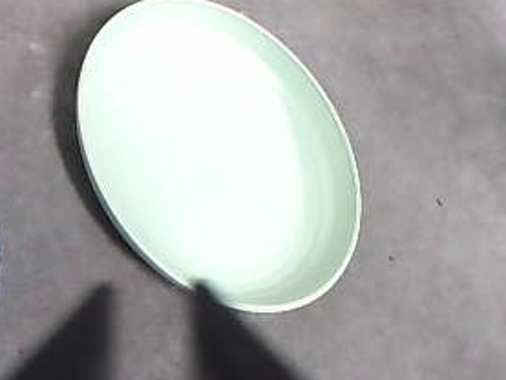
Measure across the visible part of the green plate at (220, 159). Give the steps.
Actual span: about 19.8 cm
Opposite edges: (121, 11), (313, 298)
Apparent span = sqrt((313 - 121)^2 + (298 - 11)^2) = 345 px
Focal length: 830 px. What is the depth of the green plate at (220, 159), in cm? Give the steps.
Depth = focal length * actual span / apparent span = 830 * 19.8 / 345 = 47.6 cm
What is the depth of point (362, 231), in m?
0.548
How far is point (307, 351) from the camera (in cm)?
47.7
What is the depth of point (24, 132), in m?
0.442
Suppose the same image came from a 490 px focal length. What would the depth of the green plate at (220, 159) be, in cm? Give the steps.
Depth = focal length * actual span / apparent span = 490 * 19.8 / 345 = 28.1 cm
